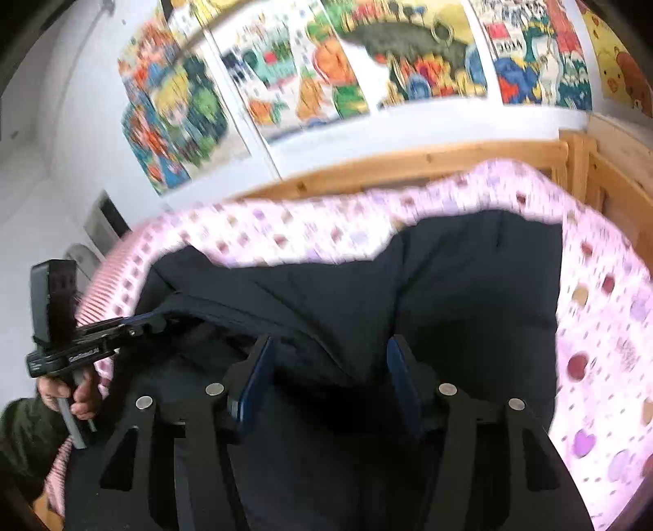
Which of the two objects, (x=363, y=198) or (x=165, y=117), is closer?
(x=363, y=198)

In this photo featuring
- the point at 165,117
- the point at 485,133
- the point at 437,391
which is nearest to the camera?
the point at 437,391

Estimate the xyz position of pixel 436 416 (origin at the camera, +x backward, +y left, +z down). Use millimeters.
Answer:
(-65, -34, 45)

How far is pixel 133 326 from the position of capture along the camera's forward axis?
18.6 centimetres

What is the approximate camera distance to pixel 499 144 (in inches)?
13.15

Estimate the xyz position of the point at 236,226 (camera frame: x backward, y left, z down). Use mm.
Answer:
(-385, 147, -80)

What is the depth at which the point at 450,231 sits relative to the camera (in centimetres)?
17.2

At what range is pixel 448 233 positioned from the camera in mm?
172

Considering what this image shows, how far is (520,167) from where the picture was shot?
24.2 cm

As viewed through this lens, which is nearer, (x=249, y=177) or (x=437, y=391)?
(x=437, y=391)

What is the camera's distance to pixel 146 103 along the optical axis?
19.20 inches

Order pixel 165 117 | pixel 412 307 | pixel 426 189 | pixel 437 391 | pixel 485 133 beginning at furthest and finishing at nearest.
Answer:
pixel 165 117
pixel 485 133
pixel 426 189
pixel 412 307
pixel 437 391

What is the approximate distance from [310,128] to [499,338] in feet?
1.749

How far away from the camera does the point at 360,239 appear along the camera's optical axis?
0.278m

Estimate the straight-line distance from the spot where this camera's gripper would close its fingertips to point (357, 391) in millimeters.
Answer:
42

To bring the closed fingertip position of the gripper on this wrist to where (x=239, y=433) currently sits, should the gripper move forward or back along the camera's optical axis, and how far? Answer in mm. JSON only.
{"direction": "back", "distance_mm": 68}

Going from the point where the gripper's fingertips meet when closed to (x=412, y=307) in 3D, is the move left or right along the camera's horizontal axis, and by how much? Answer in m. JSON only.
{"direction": "right", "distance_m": 0.055}

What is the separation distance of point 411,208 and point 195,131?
62.1 centimetres

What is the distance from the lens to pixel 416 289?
0.167 meters

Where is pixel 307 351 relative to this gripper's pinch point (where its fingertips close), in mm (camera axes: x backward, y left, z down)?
(-24, 13, 11)

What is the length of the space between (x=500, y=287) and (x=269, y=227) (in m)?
0.312

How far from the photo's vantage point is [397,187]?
465 millimetres

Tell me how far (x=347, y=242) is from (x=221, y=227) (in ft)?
0.748

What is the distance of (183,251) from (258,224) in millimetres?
123

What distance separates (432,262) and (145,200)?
1.092m

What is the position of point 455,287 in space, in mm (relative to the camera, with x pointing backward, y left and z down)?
(-147, -82, 8)
